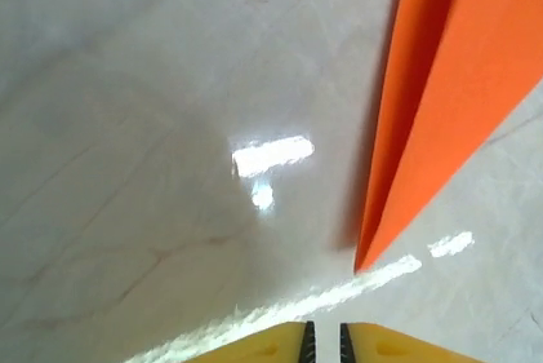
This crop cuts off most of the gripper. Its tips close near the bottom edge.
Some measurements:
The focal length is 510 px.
wrist camera: gripper needs up or down to point at the orange paper plane near x=498, y=13?
[1] down
[2] up
Answer:
[2] up
How far must the arm move sideways so the gripper is aligned with the orange paper plane near x=498, y=13?
[1] right: 0.04 meters
[2] left: 0.04 meters
Answer:
[1] right: 0.04 meters
What's the along-axis gap between the gripper tips and the orange paper plane near x=498, y=13?
[1] 0.08 meters
[2] 0.04 meters
Answer:
[2] 0.04 meters
